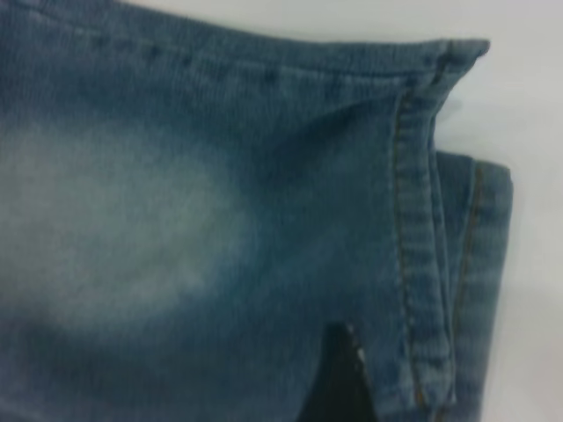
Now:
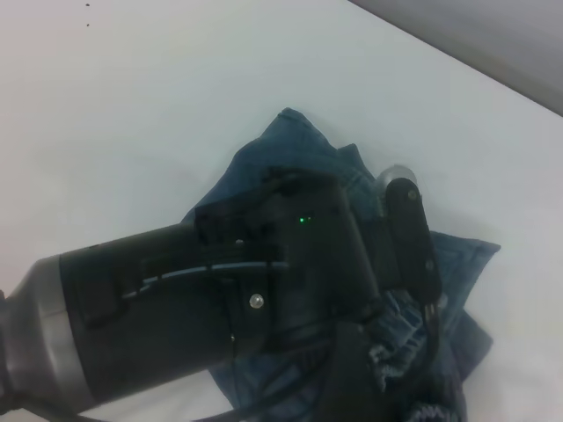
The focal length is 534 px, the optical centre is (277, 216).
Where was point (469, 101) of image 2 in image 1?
out of view
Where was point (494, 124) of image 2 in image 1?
out of view
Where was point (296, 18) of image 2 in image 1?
out of view
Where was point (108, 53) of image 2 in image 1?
out of view
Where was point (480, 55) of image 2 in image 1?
out of view
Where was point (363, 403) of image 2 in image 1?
on the gripper
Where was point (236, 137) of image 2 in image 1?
out of view
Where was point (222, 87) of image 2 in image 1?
out of view
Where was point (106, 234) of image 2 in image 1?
out of view
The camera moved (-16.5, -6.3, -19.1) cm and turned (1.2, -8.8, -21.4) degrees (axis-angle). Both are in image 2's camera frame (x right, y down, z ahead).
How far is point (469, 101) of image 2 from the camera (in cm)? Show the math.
Same point in image 1: out of view, so can't triangulate
Depth by eye ≈ 50.6 cm
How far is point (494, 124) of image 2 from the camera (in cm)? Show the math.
Same point in image 1: out of view, so can't triangulate
Depth by eye ≈ 49.6 cm
